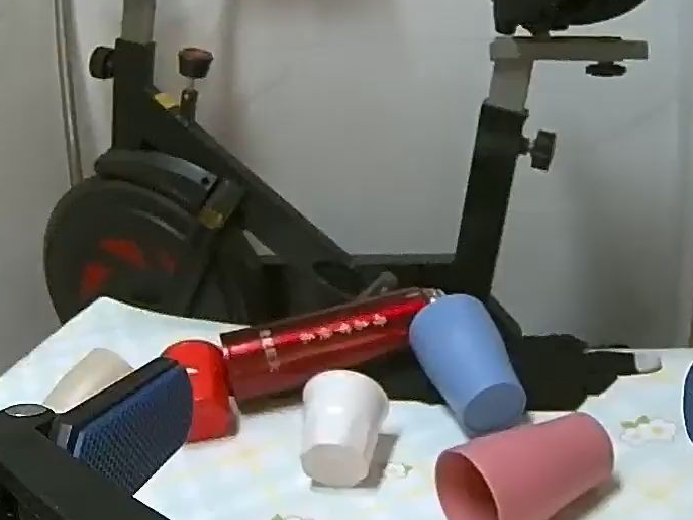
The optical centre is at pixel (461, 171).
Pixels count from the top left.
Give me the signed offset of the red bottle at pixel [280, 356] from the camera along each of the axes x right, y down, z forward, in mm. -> (-129, 137, 577)
